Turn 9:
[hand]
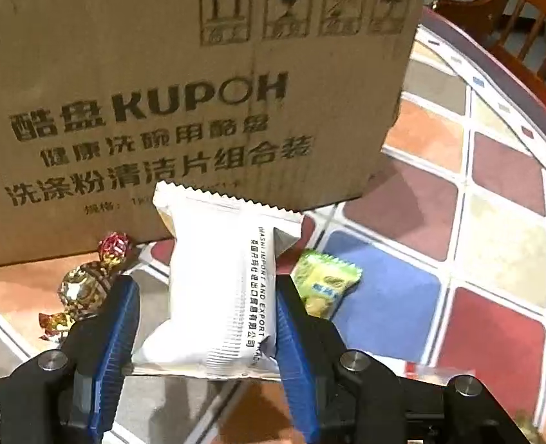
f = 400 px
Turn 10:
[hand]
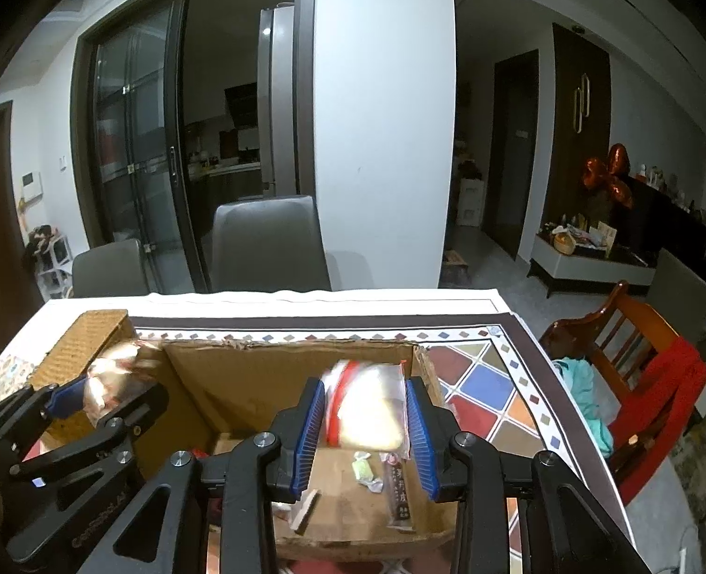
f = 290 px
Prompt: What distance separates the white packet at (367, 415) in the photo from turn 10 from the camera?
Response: 10.3cm.

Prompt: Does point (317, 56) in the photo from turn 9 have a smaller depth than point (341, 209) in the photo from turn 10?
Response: Yep.

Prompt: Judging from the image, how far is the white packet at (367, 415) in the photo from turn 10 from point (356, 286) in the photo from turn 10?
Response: 135.3cm.

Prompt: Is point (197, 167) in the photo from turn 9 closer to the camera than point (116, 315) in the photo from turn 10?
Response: Yep.

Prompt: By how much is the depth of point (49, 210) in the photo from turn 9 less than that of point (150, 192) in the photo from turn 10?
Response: 114.3cm.

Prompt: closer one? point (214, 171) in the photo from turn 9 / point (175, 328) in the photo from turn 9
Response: Point (175, 328) in the photo from turn 9.

